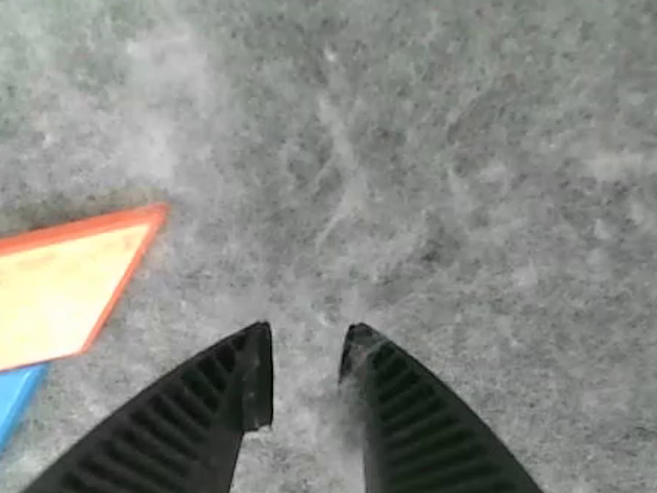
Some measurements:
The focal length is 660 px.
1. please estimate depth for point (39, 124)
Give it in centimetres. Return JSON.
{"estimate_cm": 12.5}
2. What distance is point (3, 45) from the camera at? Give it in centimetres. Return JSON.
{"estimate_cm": 12.1}
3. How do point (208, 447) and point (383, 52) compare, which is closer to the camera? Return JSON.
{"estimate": "point (208, 447)"}
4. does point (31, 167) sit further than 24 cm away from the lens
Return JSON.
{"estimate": false}
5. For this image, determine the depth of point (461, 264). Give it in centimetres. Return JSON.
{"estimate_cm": 13.2}
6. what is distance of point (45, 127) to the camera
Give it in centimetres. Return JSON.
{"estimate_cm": 12.5}
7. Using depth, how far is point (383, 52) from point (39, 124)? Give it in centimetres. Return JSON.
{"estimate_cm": 6.6}
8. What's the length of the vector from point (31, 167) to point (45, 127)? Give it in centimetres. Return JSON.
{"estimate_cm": 0.9}
